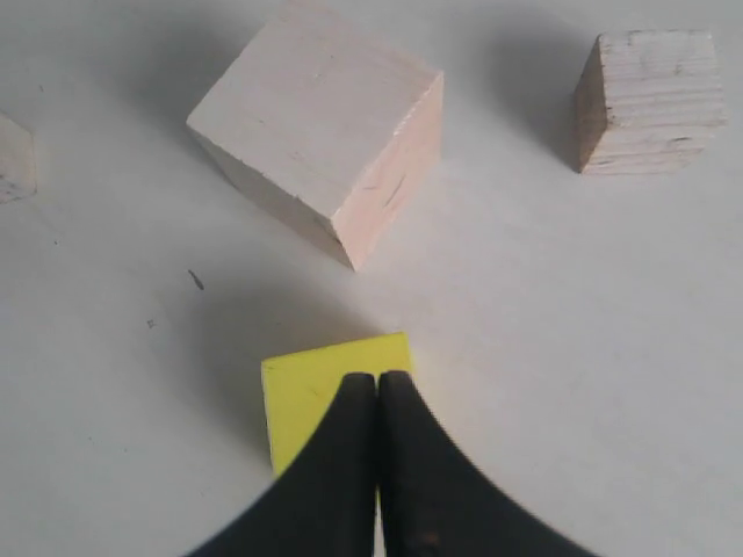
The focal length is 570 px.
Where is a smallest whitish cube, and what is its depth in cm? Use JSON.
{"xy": [648, 93], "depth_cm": 25.9}
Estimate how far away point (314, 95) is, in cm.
24.1
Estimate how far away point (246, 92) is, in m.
0.246
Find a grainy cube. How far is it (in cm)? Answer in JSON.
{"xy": [320, 122], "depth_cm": 23.7}
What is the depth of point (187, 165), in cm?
32.9
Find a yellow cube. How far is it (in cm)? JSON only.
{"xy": [303, 380], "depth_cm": 22.5}
